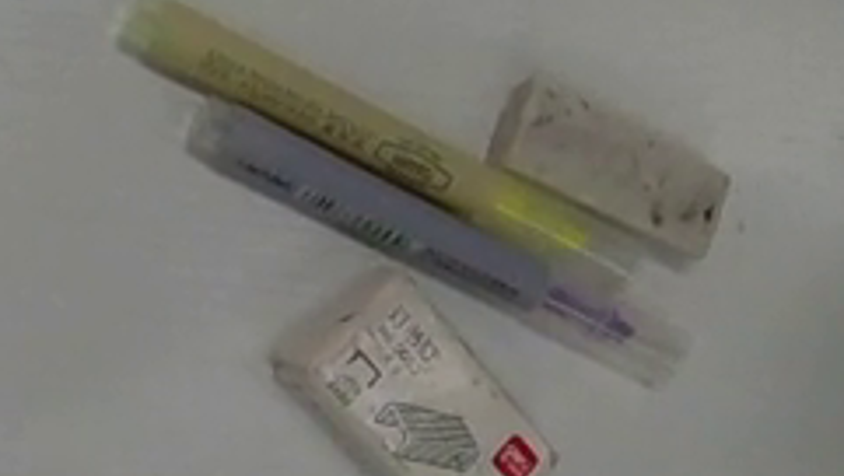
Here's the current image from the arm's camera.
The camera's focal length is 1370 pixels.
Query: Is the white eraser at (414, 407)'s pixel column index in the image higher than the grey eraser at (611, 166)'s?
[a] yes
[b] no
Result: [b] no
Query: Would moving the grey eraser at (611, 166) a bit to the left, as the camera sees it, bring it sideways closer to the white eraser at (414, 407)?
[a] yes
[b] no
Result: [a] yes
